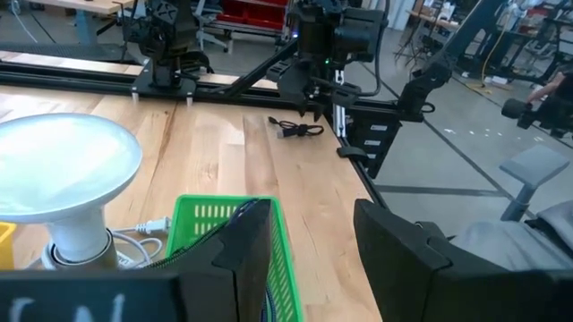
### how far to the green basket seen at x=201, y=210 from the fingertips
24.9 cm.

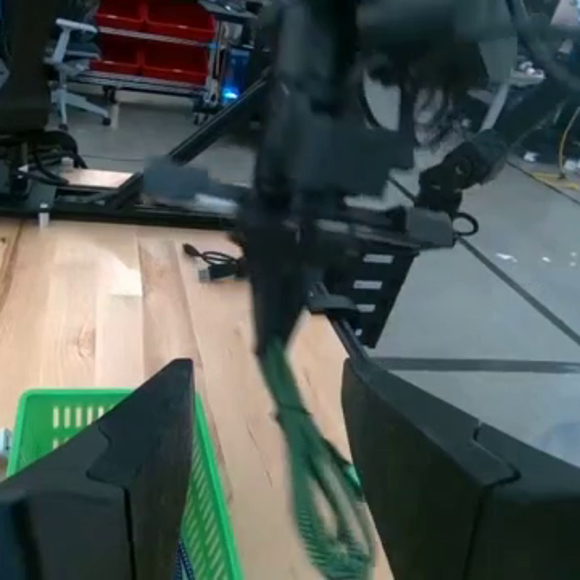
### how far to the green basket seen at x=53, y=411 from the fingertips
26.0 cm.

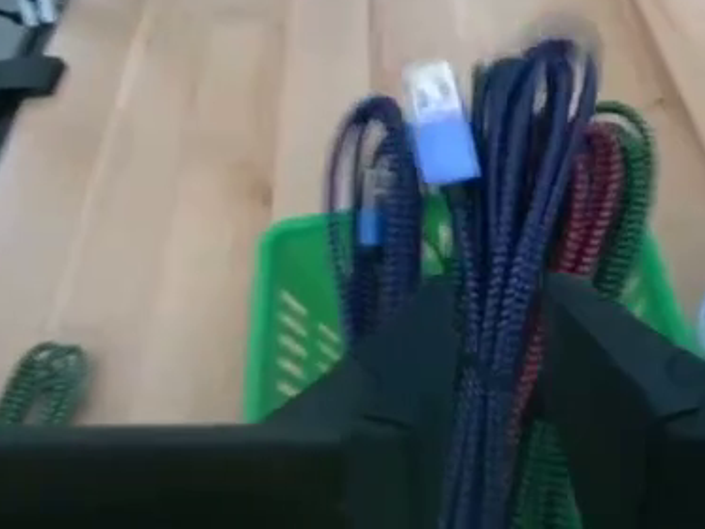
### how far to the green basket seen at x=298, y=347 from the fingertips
9.4 cm.

